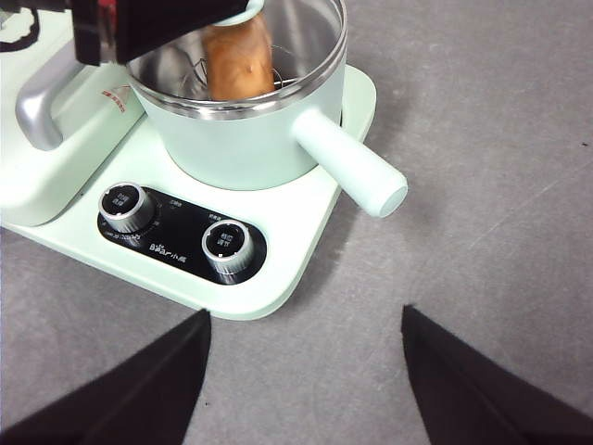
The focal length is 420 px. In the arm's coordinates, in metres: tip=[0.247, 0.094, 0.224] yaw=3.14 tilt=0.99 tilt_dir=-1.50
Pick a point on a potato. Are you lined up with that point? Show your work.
Potato: pixel (238, 57)
Going straight down, the gripper lands at: (333, 435)
Gap right in the picture: about -0.049 m
Gap up in the picture: about 0.204 m
Picture right, in the arm's axes = (cos(yaw), sin(yaw)) = (cos(3.14), sin(3.14)) = (-1.000, 0.002)
Picture up, in the arm's axes = (-sin(yaw), cos(yaw)) = (-0.002, -1.000)
Move = gap right * picture right + gap up * picture up = -0.049 * (-1.000, 0.002) + 0.204 * (-0.002, -1.000) = (0.049, -0.204) m
Target = tip + move = (0.247, 0.094) + (0.049, -0.204) = (0.296, -0.110) m
Distance to move = sqrt(0.049^2 + (-0.204)^2) = 0.210 m
Lined up (within 0.02 m)? 0.210 >= 0.02, so no
